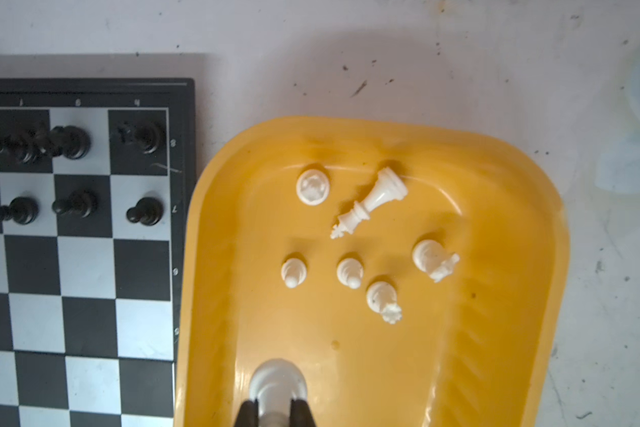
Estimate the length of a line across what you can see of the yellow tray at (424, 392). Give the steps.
Physical span ≈ 16.3 cm
Edges: (181, 309), (553, 335)
Span in pixels = √((553 - 181)² + (335 - 309)²) = 373 px
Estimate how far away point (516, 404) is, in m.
0.156
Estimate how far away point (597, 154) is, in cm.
19.5
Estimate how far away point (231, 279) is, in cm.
21.4
